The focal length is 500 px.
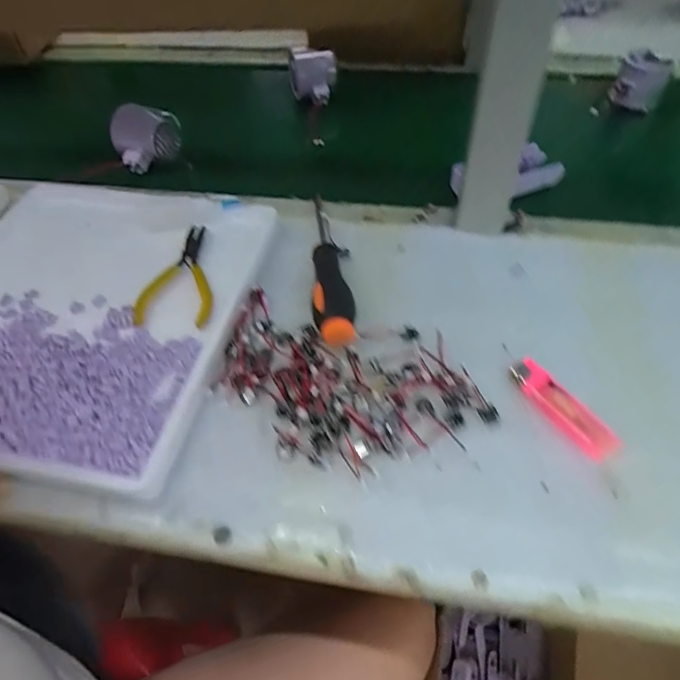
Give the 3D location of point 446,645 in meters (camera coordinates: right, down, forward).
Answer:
(0.166, 0.474, 0.772)

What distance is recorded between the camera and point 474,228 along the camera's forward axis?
0.458 metres

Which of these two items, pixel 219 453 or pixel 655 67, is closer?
pixel 219 453

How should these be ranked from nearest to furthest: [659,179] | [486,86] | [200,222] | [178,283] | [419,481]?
[419,481] → [486,86] → [200,222] → [178,283] → [659,179]

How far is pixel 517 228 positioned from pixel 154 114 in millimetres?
391

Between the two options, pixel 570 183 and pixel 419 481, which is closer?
pixel 419 481

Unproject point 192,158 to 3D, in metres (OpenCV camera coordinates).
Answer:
(-0.164, -0.202, 0.554)

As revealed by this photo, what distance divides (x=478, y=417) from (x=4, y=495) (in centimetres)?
31.5

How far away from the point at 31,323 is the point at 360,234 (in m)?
0.282

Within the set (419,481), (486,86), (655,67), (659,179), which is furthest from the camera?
(659,179)

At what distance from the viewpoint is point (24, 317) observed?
389 millimetres

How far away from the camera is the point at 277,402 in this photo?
346 millimetres

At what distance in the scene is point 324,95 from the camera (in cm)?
64.2

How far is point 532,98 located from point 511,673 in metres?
0.806

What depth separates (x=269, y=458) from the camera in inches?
12.88

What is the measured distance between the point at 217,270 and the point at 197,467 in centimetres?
20.9

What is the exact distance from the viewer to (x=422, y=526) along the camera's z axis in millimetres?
299

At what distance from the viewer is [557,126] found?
0.597m

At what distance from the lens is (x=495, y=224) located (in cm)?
45.4

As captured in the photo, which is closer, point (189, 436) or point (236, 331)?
point (189, 436)

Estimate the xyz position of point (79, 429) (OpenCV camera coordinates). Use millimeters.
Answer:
(-168, 58, 322)

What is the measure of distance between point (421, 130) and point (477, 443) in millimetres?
507

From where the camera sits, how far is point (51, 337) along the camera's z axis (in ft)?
1.212
